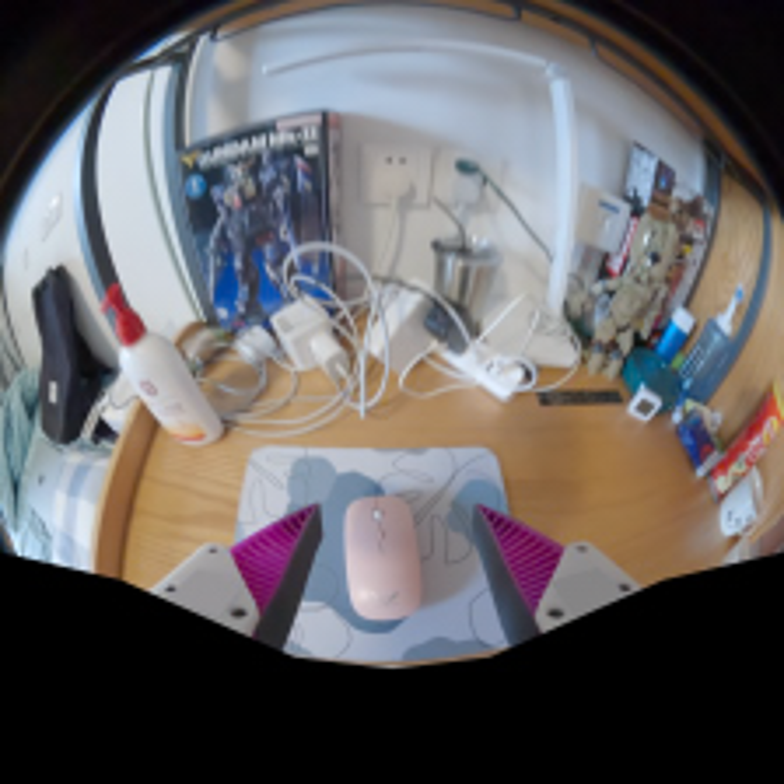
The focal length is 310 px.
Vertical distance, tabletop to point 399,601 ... 4.1 centimeters
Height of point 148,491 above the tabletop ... 0.0 centimeters
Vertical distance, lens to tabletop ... 28.3 centimeters
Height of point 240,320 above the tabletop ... 3.1 centimeters
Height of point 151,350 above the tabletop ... 14.5 centimeters
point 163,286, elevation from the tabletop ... 8.5 centimeters
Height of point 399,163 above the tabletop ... 22.6 centimeters
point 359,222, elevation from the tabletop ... 13.9 centimeters
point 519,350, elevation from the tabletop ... 2.2 centimeters
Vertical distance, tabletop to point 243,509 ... 0.0 centimeters
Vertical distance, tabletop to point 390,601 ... 4.3 centimeters
